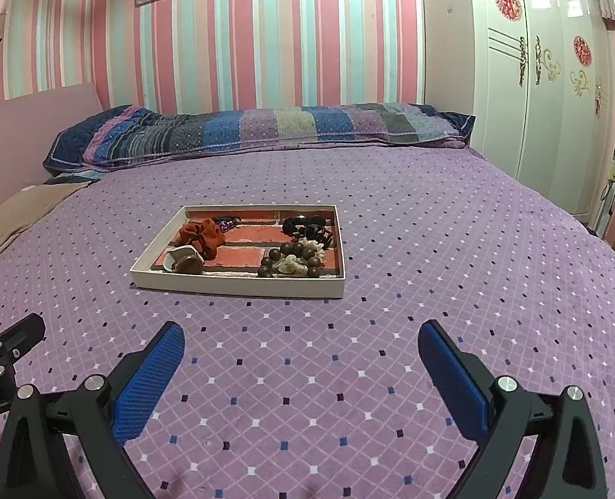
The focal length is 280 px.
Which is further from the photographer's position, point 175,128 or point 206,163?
point 175,128

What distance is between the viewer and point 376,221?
58.7 cm

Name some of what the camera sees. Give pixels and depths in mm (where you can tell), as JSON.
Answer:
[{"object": "white wardrobe", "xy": [543, 88]}, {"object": "rust-red scrunchie", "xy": [203, 232], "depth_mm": 467}]

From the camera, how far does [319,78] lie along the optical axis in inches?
61.78

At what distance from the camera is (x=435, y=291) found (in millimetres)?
396

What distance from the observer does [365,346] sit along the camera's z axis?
316mm

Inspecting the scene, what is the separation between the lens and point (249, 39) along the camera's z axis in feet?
4.575

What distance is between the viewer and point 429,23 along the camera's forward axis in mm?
1294

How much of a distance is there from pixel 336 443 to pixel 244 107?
184.0 cm

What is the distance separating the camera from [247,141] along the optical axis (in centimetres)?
113.0

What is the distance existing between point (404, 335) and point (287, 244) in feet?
0.755

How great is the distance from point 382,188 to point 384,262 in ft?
1.119

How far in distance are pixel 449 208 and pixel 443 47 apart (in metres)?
1.333

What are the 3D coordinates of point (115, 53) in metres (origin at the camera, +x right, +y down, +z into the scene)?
(-1.322, -1.361, 1.282)

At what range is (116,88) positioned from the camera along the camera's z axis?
1.426 meters

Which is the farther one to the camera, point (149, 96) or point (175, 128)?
point (149, 96)

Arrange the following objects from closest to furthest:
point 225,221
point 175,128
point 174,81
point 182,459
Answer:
point 182,459 → point 225,221 → point 175,128 → point 174,81

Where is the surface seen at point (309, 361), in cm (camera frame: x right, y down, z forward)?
(0.3, 12.5, 30.2)
